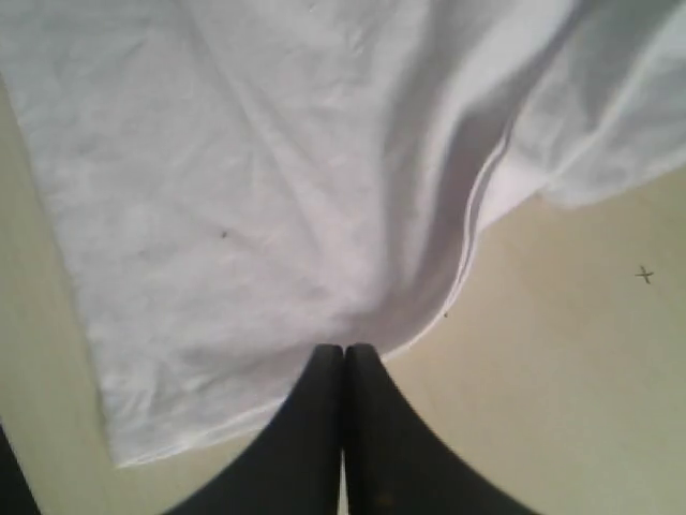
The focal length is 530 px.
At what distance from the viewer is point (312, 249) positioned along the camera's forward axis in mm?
261

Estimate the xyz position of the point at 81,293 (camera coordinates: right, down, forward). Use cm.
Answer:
(-12.6, 2.8, 25.9)

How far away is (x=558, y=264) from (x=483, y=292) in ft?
0.13

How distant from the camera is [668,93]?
0.28 meters

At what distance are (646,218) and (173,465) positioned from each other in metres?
0.26

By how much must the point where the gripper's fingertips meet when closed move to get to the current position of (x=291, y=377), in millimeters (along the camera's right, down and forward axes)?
(-23, 35, 133)

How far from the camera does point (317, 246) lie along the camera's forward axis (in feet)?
0.86

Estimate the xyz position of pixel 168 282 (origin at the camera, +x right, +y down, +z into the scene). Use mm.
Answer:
(-84, 23, 260)

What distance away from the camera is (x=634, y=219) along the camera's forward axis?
26.7cm

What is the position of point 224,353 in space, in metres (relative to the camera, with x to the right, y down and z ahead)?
(-0.056, 0.056, 0.256)

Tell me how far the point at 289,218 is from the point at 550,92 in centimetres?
15.1

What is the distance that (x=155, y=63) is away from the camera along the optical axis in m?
0.27

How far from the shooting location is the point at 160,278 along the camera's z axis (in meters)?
0.26

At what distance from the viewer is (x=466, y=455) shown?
249 millimetres

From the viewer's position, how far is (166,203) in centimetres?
26.5

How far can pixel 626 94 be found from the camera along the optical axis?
27.8 centimetres

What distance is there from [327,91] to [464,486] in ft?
0.76

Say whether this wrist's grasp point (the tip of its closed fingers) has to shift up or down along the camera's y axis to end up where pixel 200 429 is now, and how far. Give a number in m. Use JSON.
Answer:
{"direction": "down", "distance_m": 0.059}

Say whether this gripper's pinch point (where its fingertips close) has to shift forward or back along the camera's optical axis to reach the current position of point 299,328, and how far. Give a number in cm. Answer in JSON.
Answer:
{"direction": "forward", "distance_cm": 13.8}

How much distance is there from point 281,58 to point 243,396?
0.17m

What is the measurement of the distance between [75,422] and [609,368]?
0.842 feet

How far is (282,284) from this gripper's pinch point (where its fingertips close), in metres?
0.14
